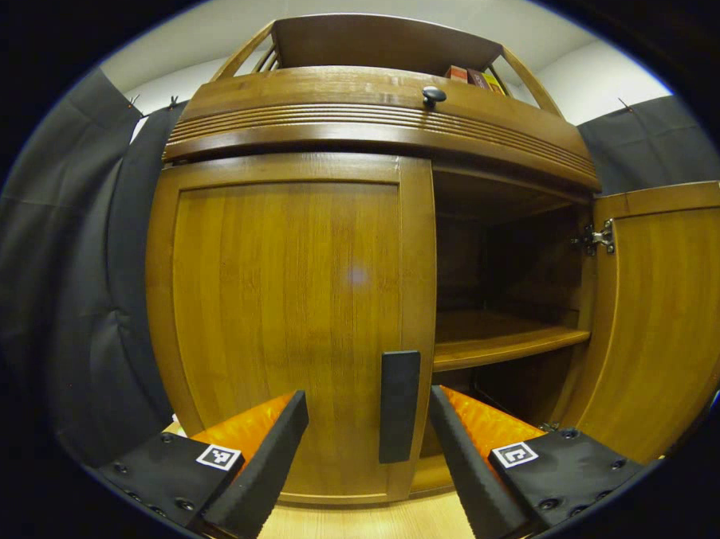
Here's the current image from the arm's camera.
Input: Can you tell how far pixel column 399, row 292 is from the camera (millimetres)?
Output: 219 mm
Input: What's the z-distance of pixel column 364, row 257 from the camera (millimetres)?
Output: 215 mm
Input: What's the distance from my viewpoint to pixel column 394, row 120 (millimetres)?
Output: 209 mm
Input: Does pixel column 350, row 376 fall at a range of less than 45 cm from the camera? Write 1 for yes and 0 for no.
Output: 1
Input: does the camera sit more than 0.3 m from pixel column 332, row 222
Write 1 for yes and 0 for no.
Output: 0
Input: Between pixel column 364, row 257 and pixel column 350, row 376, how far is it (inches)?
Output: 4.8 in
